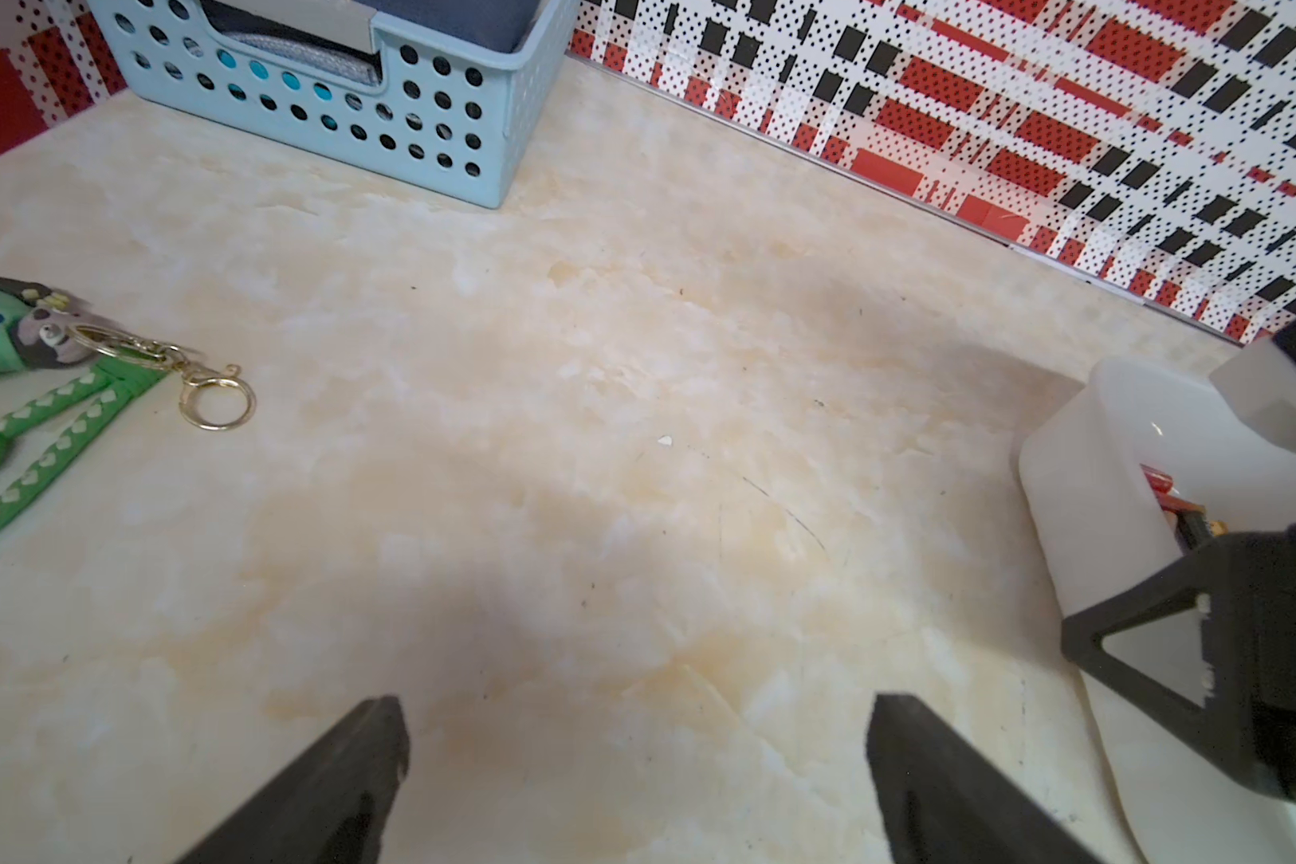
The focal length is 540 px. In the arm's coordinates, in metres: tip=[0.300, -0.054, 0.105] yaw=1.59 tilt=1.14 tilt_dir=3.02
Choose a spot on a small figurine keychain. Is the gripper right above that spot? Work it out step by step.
Small figurine keychain: at (125, 371)
Going straight down, the gripper lands at: (546, 786)
Gap right in the image ~ -0.170 m
Gap up in the image ~ 0.117 m
Image right, in the arm's axes = (cos(yaw), sin(yaw)) = (cos(1.59), sin(1.59)) = (-0.019, 1.000)
Image up, in the arm's axes = (-sin(yaw), cos(yaw)) = (-1.000, -0.019)
Move = gap right * image right + gap up * image up = -0.170 * (-0.019, 1.000) + 0.117 * (-1.000, -0.019) = (-0.114, -0.172) m
Target = tip + move = (0.300, -0.054) + (-0.114, -0.172) = (0.186, -0.226) m
Length of the move = sqrt((-0.114)**2 + (-0.172)**2) = 0.206 m
Lined up (within 0.02 m)? 0.206 >= 0.02, so no
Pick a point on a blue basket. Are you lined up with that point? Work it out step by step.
Blue basket: at (385, 129)
Going straight down, the gripper lands at: (546, 786)
Gap right in the image ~ -0.115 m
Gap up in the image ~ 0.264 m
Image right, in the arm's axes = (cos(yaw), sin(yaw)) = (cos(1.59), sin(1.59)) = (-0.019, 1.000)
Image up, in the arm's axes = (-sin(yaw), cos(yaw)) = (-1.000, -0.019)
Move = gap right * image right + gap up * image up = -0.115 * (-0.019, 1.000) + 0.264 * (-1.000, -0.019) = (-0.262, -0.120) m
Target = tip + move = (0.300, -0.054) + (-0.262, -0.120) = (0.038, -0.174) m
Length of the move = sqrt((-0.262)**2 + (-0.120)**2) = 0.288 m
Lined up (within 0.02 m)? 0.288 >= 0.02, so no
